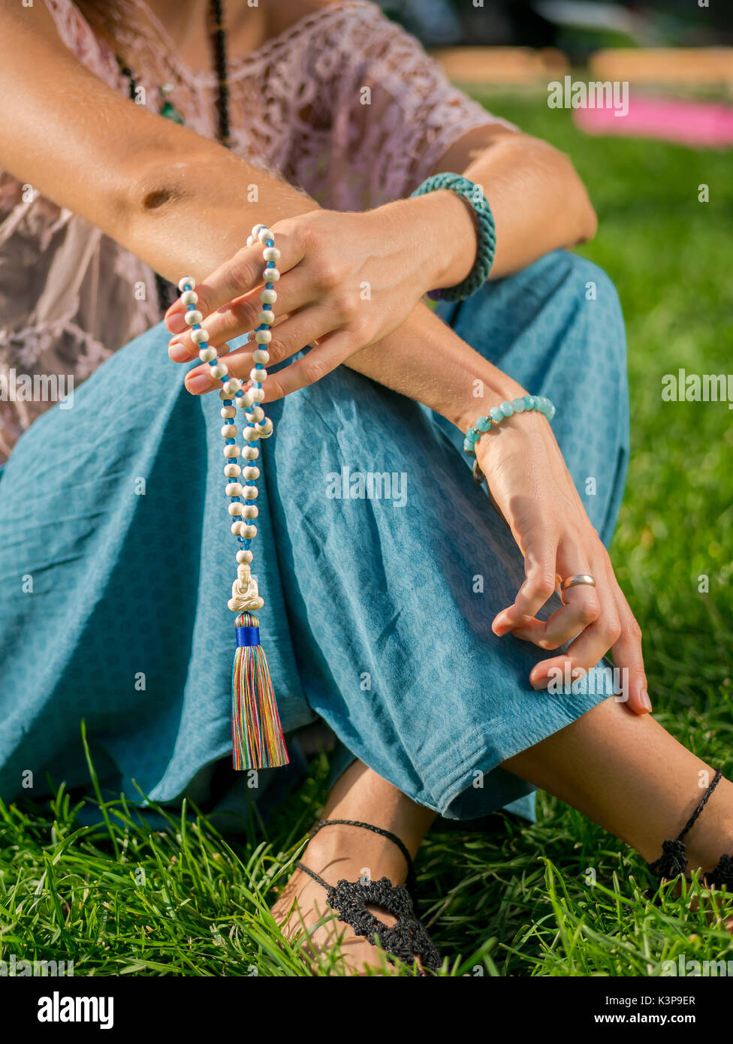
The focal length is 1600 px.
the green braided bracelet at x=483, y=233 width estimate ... 65 mm
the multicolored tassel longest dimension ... 102 mm
